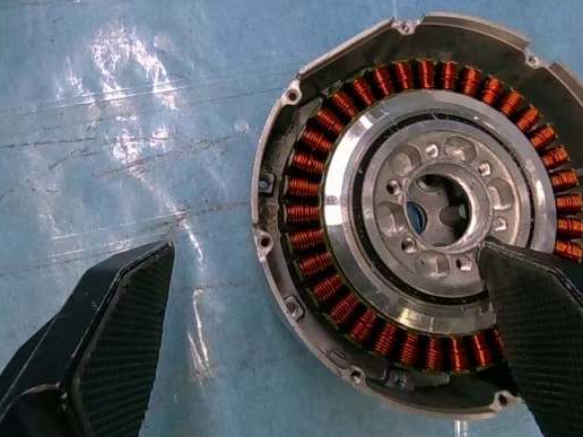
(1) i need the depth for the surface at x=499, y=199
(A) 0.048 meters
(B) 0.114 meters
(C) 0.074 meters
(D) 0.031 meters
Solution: (B)
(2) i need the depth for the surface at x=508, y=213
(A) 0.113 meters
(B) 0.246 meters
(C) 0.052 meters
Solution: (A)
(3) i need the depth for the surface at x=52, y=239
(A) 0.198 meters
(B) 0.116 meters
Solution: (B)
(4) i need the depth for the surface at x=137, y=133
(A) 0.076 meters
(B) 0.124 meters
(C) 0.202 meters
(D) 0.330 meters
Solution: (B)
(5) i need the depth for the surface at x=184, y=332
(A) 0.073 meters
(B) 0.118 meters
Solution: (B)
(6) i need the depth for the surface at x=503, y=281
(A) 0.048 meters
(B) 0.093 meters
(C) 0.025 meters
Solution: (B)
